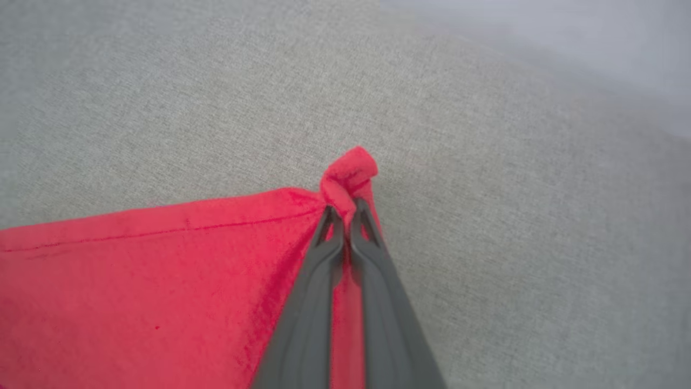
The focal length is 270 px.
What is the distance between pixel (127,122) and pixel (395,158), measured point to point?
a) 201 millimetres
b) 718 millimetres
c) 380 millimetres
a
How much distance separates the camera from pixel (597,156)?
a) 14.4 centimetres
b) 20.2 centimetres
b
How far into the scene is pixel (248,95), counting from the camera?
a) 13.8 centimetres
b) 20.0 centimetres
b
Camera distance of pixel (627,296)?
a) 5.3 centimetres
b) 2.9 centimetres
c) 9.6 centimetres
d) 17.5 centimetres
d
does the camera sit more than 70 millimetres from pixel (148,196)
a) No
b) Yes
b
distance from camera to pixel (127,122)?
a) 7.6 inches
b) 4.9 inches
a
